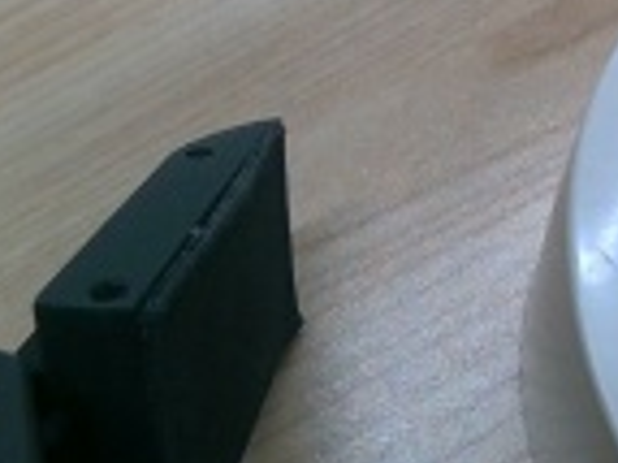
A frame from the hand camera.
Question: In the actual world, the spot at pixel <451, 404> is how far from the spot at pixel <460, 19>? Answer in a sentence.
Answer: The actual distance between the spot at pixel <451, 404> and the spot at pixel <460, 19> is close to 5.1 cm.

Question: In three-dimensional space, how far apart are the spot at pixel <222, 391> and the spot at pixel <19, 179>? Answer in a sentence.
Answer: The estimated distance from the spot at pixel <19, 179> to the spot at pixel <222, 391> is 5.6 cm.

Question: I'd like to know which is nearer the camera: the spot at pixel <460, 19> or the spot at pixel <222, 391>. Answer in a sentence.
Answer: In the depth comparison of the spot at pixel <460, 19> and the spot at pixel <222, 391>, the closer one is the spot at pixel <222, 391>.

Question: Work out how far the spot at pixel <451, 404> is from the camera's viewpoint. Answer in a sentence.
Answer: From the viewpoint of this photo, the spot at pixel <451, 404> is 10.3 cm away.

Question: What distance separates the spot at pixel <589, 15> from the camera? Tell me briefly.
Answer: The depth of the spot at pixel <589, 15> is 12.1 cm.

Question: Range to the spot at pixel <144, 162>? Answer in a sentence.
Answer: The z-distance from the camera to the spot at pixel <144, 162> is 12.2 cm.

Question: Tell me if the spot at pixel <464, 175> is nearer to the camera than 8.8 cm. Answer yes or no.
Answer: No

